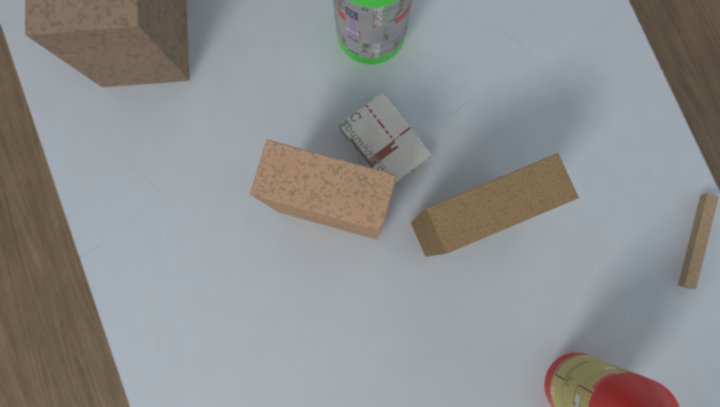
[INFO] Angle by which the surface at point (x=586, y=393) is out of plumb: 0 deg
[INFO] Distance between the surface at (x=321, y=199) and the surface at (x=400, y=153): 12.4 centimeters
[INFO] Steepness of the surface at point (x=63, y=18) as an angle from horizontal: 0 deg
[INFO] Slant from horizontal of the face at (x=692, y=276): 1 deg
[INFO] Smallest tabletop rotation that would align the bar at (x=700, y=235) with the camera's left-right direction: 73 deg
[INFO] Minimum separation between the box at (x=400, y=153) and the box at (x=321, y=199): 0.5 centimeters
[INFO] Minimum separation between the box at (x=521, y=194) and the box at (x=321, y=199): 2.2 centimeters
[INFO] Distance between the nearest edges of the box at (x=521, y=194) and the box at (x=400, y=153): 3.2 centimeters
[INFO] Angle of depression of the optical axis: 84 deg
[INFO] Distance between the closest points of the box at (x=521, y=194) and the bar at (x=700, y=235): 13.2 centimeters
